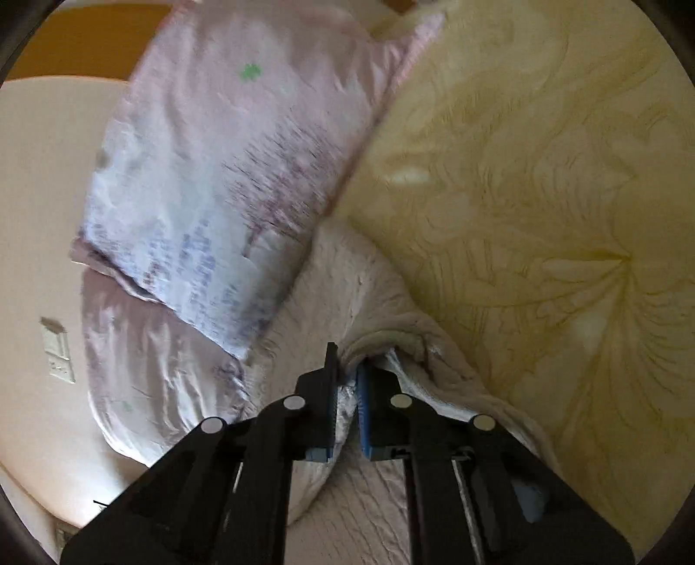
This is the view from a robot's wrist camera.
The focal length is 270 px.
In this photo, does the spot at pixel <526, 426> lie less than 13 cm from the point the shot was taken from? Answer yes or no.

Yes.

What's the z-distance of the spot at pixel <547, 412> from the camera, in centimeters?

6.8

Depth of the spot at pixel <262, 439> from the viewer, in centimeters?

6.2

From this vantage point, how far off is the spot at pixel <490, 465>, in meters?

0.050

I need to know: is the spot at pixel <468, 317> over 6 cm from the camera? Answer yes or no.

Yes.

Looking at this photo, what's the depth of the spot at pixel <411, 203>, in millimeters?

161

